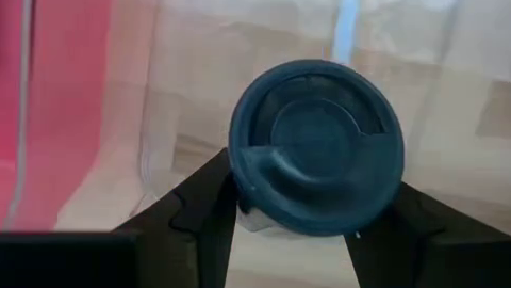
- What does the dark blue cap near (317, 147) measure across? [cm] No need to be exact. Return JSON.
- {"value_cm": 4}
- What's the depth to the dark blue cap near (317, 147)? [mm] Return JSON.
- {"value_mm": 76}
